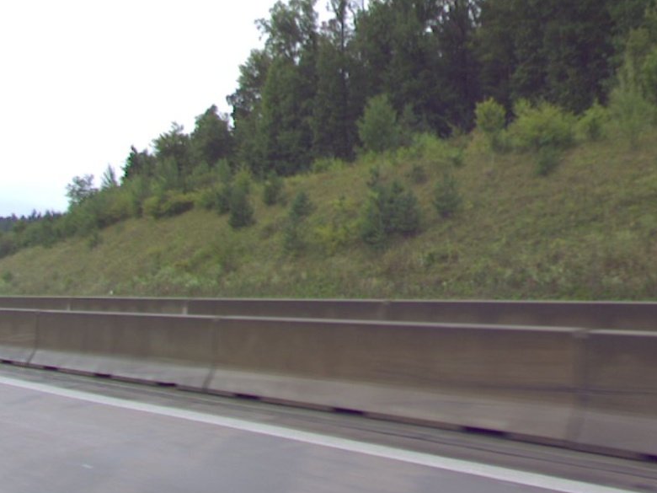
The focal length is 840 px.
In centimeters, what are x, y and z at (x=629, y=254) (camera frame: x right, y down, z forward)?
(1270, 32, 3407)

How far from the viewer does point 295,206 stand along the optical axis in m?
62.5

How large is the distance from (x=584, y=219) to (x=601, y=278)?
5.94 m

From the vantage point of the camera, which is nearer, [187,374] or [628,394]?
[628,394]

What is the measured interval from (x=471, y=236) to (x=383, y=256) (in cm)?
558

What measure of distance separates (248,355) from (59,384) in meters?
4.74

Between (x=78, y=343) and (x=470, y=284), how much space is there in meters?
26.4

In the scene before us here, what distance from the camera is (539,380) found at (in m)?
7.47

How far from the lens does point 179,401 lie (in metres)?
12.0

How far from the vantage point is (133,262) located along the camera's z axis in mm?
80042

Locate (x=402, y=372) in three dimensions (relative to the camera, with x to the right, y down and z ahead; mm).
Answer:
(794, 1292, 8881)

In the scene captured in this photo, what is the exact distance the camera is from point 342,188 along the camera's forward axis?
214 feet

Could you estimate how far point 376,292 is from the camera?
43.8 m

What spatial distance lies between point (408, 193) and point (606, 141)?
47.6 feet

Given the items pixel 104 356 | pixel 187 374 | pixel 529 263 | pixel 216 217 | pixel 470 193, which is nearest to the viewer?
pixel 187 374

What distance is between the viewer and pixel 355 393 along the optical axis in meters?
9.41

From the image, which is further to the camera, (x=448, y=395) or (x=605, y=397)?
(x=448, y=395)

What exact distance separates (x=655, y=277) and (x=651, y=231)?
13.6 ft

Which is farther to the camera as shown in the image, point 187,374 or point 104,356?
point 104,356

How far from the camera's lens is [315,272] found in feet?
167

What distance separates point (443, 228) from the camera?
46851 mm

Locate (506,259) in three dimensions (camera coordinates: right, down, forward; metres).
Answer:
(8.47, 0.55, 39.16)

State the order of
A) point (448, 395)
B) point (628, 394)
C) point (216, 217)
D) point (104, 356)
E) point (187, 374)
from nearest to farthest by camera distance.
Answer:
point (628, 394)
point (448, 395)
point (187, 374)
point (104, 356)
point (216, 217)
